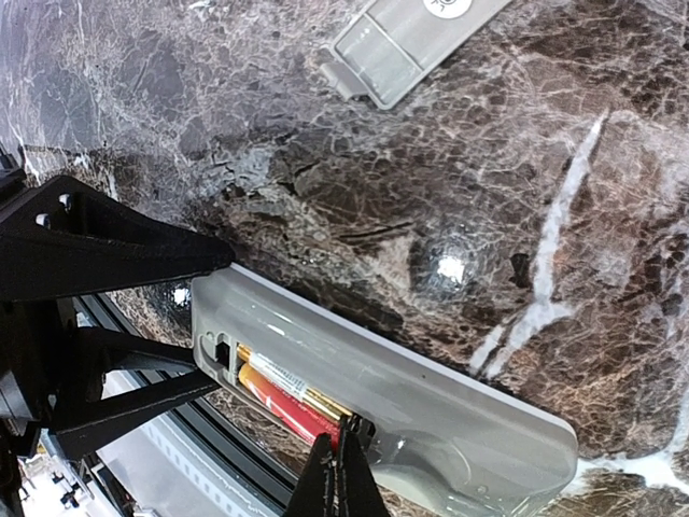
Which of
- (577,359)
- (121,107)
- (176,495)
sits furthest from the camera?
(176,495)

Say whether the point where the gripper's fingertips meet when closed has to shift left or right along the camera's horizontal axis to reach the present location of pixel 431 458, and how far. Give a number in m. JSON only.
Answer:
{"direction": "right", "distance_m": 0.026}

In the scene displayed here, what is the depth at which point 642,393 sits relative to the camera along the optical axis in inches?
2.66

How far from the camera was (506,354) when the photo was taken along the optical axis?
86mm

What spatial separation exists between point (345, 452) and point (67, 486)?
3.564 metres

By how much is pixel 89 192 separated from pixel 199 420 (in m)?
0.142

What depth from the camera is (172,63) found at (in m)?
0.118

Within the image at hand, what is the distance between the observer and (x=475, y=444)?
3.21 inches

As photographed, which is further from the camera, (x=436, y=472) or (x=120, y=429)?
(x=120, y=429)

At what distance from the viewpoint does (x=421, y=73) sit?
75 millimetres

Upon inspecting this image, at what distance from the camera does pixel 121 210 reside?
116 mm

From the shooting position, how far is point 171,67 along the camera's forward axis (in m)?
0.119

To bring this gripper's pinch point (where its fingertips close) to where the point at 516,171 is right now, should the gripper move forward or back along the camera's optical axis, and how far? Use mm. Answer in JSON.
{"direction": "back", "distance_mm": 21}

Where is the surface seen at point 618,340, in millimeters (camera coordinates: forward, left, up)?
(69, -68, -20)

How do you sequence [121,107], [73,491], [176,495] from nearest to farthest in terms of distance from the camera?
[121,107] < [176,495] < [73,491]

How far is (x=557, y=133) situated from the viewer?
0.065 meters

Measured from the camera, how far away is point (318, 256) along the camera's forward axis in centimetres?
10.9

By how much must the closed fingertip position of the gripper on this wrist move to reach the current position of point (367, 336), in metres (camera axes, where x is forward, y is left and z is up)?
(0.008, -0.009, 0.030)

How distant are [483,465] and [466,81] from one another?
95 millimetres

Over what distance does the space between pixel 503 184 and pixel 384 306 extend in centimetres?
4.6

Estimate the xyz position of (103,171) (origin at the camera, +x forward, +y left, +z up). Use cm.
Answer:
(17.0, 12.5, 4.8)

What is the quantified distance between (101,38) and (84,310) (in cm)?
21.1

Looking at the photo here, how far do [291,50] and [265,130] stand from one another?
0.084 ft

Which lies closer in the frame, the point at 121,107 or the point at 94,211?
the point at 94,211

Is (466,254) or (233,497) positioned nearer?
(466,254)

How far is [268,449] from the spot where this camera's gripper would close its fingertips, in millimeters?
86

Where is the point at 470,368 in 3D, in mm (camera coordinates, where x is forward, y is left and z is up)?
(93, -37, -30)
